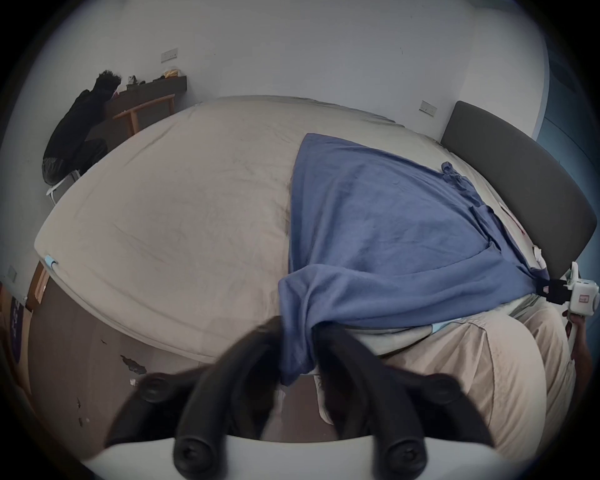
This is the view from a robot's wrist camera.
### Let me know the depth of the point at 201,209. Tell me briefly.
That's 195 mm.

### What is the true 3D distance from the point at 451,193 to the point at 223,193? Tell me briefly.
Approximately 506 mm.

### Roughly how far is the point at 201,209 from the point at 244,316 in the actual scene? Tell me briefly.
Approximately 142 mm.

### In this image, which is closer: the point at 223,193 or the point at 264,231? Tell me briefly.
That's the point at 264,231.

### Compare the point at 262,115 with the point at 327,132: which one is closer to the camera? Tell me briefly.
The point at 327,132 is nearer.

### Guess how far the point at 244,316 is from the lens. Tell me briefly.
That's 127 mm.

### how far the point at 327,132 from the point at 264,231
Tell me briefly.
424 mm or so.

